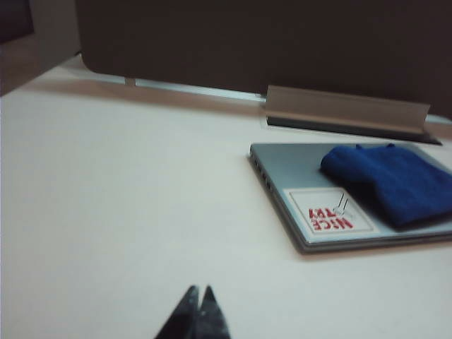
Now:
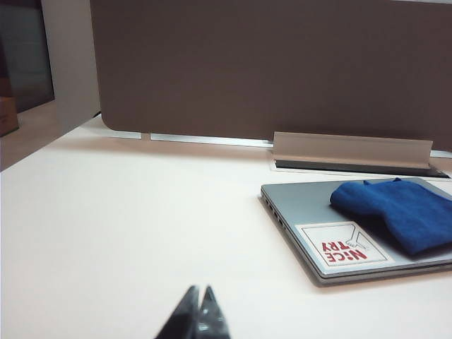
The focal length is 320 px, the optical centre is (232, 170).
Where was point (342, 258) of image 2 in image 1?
[327, 227]
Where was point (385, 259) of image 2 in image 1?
[371, 229]
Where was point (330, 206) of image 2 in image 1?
[320, 171]
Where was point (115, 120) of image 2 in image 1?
[97, 63]
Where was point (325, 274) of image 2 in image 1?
[309, 242]
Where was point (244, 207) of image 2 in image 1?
[231, 166]
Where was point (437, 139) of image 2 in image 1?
[435, 103]
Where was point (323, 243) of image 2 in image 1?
[310, 209]
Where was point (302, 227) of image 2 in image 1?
[290, 192]
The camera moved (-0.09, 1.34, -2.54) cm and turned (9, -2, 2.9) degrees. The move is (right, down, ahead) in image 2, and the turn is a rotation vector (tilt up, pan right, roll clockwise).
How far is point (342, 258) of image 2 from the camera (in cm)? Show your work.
In image 1: (327, 227)
Lens distortion: small
Without the rotation = (327, 227) rotated by (-9, 2, -2.9) degrees = (348, 276)
Disparity in y = 276 − 258 = 18 px
Pixels from centre = 276 − 170 = 106 px
Depth = (focal length × move down − pixels from centre × move ahead) ÷ disparity = (320 × 1.34 − 106 × (-2.54)) ÷ 18 = (428.8 − (-269.24)) ÷ 18 = 698.04 ÷ 18 = 38.8 cm
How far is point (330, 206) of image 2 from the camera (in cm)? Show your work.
In image 1: (320, 171)
Lens distortion: small
Without the rotation = (320, 171) rotated by (-9, 2, -2.9) degrees = (335, 217)
Disparity in y = 217 − 206 = 11 px
Pixels from centre = 217 − 170 = 47 px
Depth = (focal length × move down − pixels from centre × move ahead) ÷ disparity = (320 × 1.34 − 47 × (-2.54)) ÷ 11 = (428.8 − (-119.38)) ÷ 11 = 548.18 ÷ 11 = 49.8 cm
